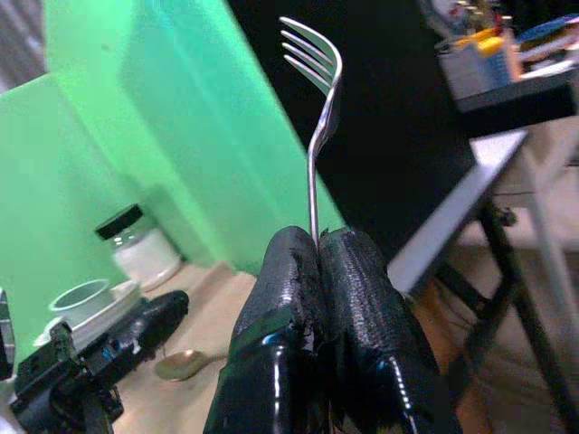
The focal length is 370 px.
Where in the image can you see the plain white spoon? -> no plain white spoon visible
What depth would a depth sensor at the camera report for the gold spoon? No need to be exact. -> about 43 centimeters
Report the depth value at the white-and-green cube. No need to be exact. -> not found
